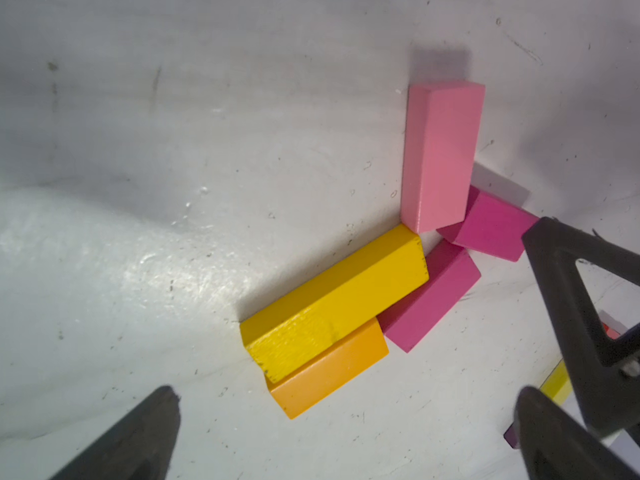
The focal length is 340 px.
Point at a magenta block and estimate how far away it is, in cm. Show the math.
Location: (414, 315)
Opposite edges: (388, 337), (467, 251)
Size in pixels = sqrt((467 - 388)^2 + (337 - 251)^2) = 117 px
Actual size: about 5.9 cm
Depth = focal length * actual size / size in pixels = 340 * 5.9 / 117 = 17.1 cm
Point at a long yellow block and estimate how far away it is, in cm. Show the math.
Location: (333, 303)
Opposite edges: (252, 357), (421, 245)
Size in pixels = sqrt((421 - 252)^2 + (357 - 245)^2) = 203 px
Actual size: about 8.8 cm
Depth = focal length * actual size / size in pixels = 340 * 8.8 / 203 = 14.7 cm
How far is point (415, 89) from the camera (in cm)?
13.6
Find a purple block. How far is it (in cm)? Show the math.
Location: (494, 225)
Opposite edges: (476, 250), (500, 199)
Size in pixels = sqrt((500 - 476)^2 + (250 - 199)^2) = 56 px
Actual size: about 2.8 cm
Depth = focal length * actual size / size in pixels = 340 * 2.8 / 56 = 17.0 cm
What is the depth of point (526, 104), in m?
0.171
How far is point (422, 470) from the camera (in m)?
0.300
